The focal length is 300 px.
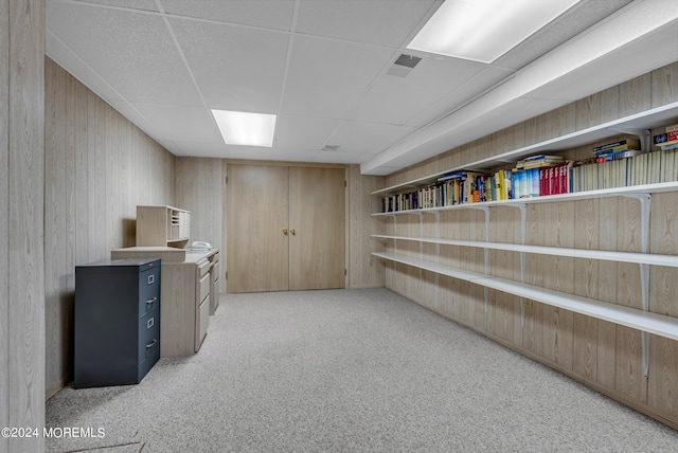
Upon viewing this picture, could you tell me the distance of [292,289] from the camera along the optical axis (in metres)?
5.20

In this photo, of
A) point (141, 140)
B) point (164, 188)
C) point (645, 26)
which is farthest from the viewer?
point (164, 188)

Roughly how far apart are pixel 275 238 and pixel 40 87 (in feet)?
13.9

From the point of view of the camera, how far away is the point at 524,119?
256 cm

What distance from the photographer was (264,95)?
2.53 m

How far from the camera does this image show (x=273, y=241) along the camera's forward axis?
16.9 ft

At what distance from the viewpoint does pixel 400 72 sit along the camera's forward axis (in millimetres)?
2162

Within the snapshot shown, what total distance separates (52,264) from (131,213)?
1312 millimetres

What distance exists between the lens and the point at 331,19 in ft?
5.27

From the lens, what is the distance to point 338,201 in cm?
539

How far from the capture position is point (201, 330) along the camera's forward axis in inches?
109

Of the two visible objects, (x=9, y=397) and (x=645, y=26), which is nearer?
(x=9, y=397)

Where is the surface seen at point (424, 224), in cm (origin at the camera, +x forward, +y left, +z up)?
(431, -123, 2)

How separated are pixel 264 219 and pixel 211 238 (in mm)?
899

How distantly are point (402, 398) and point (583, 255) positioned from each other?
57.8 inches

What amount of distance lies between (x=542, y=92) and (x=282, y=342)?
2.95m

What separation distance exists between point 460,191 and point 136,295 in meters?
3.11

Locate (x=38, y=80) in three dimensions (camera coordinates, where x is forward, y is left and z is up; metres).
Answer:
(0.97, 0.97, 0.47)

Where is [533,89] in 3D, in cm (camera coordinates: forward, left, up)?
(201, -131, 92)

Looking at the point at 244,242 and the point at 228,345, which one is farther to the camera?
the point at 244,242

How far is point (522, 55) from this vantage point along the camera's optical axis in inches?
76.0

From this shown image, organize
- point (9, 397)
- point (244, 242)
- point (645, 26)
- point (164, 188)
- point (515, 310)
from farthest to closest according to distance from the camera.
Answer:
point (244, 242) → point (164, 188) → point (515, 310) → point (645, 26) → point (9, 397)

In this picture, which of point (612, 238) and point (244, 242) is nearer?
point (612, 238)
